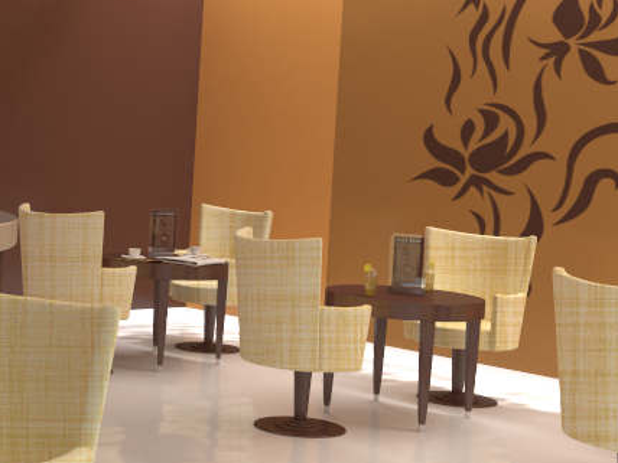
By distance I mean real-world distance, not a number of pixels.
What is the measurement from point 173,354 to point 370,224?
68.1 inches

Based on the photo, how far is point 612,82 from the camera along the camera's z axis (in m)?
8.12

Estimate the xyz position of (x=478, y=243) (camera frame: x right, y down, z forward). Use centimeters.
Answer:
(105, 7, 821)

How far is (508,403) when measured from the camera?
796cm

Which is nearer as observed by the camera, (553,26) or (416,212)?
(553,26)

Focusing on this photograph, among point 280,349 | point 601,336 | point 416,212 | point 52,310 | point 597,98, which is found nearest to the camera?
point 52,310

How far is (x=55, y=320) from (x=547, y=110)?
5636 mm

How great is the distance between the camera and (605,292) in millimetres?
5068

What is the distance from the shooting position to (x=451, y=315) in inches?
271

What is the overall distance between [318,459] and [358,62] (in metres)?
4.10

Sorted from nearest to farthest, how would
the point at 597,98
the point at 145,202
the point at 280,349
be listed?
the point at 280,349
the point at 597,98
the point at 145,202

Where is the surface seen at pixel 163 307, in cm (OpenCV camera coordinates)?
(-91, 48, 804)

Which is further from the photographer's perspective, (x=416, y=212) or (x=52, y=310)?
(x=416, y=212)

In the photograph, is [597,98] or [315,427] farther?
[597,98]

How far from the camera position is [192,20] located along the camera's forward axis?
34.4ft

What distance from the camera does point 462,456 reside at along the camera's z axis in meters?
6.41

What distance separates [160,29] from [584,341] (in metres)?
5.91

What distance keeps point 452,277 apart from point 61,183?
315 cm

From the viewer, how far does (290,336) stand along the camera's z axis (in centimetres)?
639

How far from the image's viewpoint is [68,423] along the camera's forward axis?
3233mm

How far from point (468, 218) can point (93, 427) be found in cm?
599

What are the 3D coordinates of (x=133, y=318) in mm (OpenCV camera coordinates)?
(-1430, 709, 10409)

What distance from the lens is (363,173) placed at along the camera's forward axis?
944 centimetres
